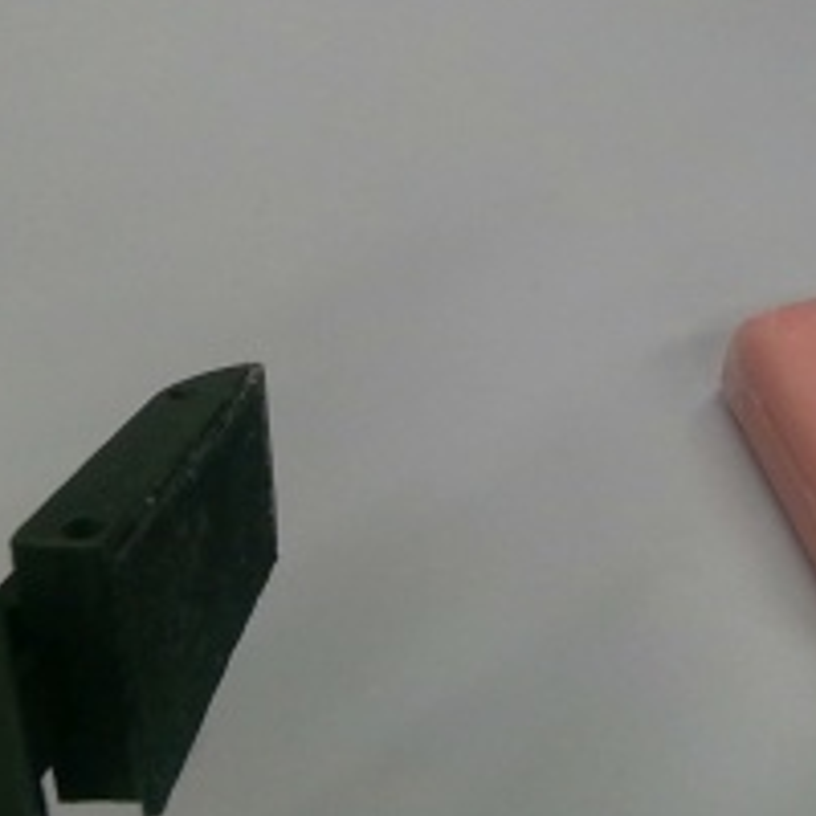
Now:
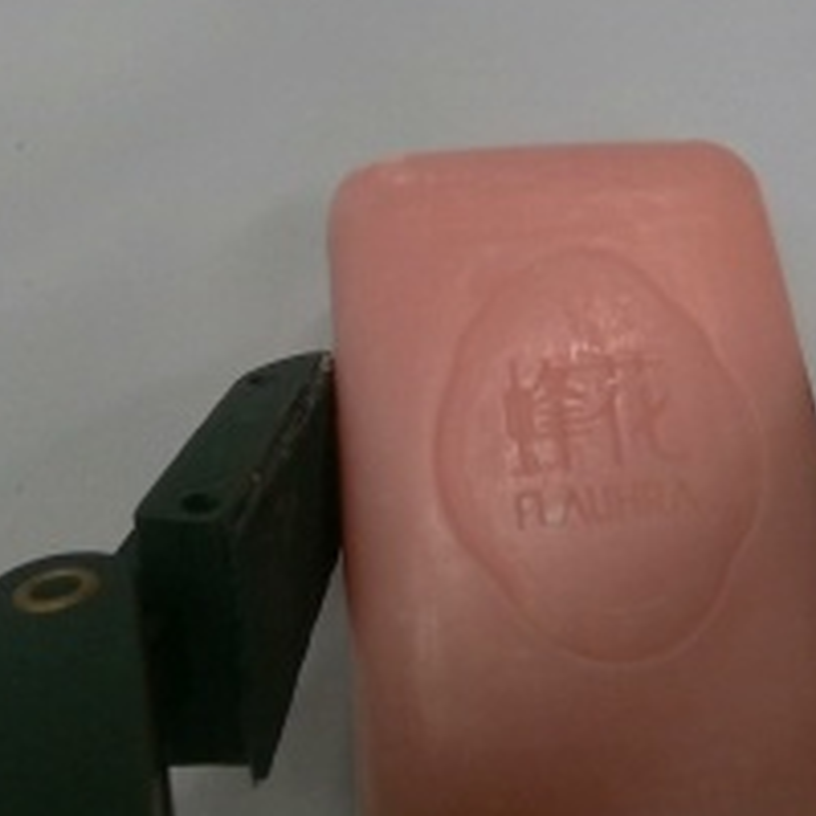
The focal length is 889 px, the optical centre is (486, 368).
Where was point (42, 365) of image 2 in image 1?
[561, 393]
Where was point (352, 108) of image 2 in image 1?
[708, 273]
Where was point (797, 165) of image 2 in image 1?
out of view
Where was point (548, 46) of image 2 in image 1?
[814, 245]
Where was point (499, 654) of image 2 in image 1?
out of view
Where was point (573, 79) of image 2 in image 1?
out of view
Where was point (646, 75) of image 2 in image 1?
out of view
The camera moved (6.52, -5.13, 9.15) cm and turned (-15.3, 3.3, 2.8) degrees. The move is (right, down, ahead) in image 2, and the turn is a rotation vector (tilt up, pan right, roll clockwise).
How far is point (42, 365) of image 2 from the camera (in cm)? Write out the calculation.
In image 1: (561, 393)
Lens distortion: small
With the camera's turn undone = (561, 393) rotated by (15.3, -3.3, -2.8) degrees = (506, 149)
Disparity in x = 506 − 42 = 464 px
Pixels from centre = 506 − 486 = 20 px
Depth = (focal length × move right − pixels from centre × move ahead) ÷ disparity = (889 × 6.52 − 20 × 9.15) ÷ 464 = (5796.28 − 183) ÷ 464 = 5613.28 ÷ 464 = 12.1 cm
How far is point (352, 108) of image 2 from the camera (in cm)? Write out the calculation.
In image 1: (708, 273)
Lens distortion: small
With the camera's turn undone = (708, 273) rotated by (15.3, -3.3, -2.8) degrees = (656, 12)
Disparity in x = 656 − 352 = 304 px
Pixels from centre = 656 − 486 = 170 px
Depth = (focal length × move right − pixels from centre × move ahead) ÷ disparity = (889 × 6.52 − 170 × 9.15) ÷ 304 = (5796.28 − 1555.5) ÷ 304 = 4240.78 ÷ 304 = 13.9 cm
